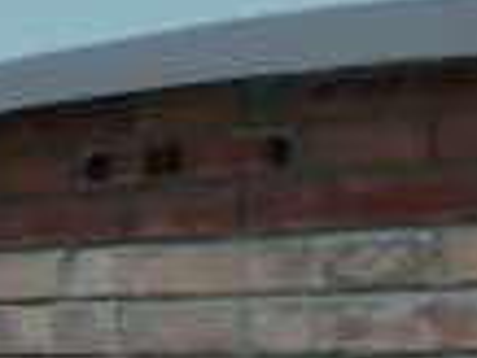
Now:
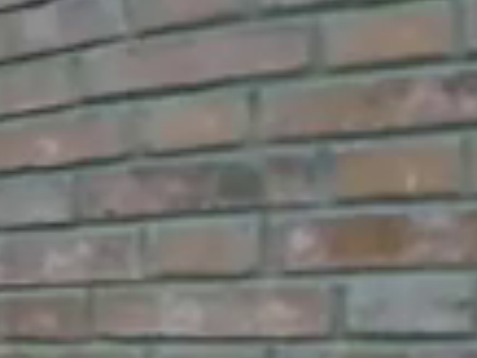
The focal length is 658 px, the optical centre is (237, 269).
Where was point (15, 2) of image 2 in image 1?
[11, 296]
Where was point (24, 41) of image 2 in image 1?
[15, 338]
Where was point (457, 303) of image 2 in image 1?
out of view
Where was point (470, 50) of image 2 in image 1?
out of view
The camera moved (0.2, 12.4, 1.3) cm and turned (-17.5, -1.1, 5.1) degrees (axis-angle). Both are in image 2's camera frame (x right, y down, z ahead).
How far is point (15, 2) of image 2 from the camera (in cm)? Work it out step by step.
Match in image 1: (11, 296)
Lens distortion: too large to triangulate
Estimated depth ≈ 63.8 cm
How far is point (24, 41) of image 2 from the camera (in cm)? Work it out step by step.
Match in image 1: (15, 338)
Lens distortion: too large to triangulate
Estimated depth ≈ 63.8 cm
